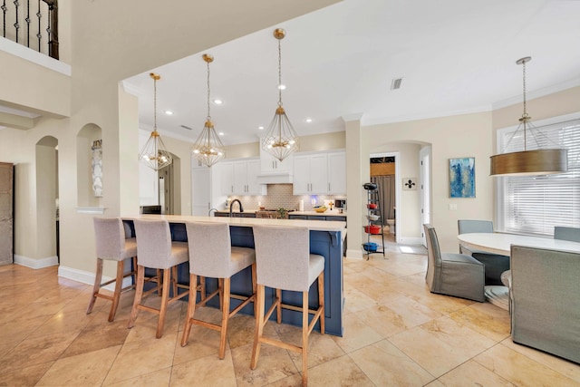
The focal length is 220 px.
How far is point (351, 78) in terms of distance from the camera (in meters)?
3.09

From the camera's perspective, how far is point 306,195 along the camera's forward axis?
568 centimetres

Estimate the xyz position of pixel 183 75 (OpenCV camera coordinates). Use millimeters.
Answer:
(-1460, -1615, 3010)

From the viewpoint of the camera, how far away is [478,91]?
11.5 feet

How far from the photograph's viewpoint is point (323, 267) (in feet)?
6.73

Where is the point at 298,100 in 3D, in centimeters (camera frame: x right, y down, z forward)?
(15, -160, 378)

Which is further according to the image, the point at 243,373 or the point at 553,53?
the point at 553,53

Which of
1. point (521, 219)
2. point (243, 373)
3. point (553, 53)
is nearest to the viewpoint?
point (243, 373)

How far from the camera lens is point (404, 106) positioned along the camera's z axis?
4.06 m

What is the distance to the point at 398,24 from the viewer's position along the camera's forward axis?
213 cm

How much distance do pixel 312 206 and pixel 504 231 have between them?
3.64 meters

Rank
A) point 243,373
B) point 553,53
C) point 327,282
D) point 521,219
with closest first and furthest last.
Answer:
point 243,373
point 327,282
point 553,53
point 521,219

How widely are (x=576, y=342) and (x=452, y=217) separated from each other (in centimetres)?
278

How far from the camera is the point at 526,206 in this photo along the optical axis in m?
3.62

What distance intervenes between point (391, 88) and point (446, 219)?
2749 millimetres

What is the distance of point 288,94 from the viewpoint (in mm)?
3574

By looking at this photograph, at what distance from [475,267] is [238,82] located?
395 centimetres

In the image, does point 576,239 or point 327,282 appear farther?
point 576,239

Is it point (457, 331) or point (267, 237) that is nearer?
point (267, 237)

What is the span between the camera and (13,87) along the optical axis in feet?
9.05

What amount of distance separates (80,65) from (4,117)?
5.68 ft

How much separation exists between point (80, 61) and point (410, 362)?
217 inches

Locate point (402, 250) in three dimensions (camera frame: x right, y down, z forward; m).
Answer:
(2.62, 1.33, 5.10)
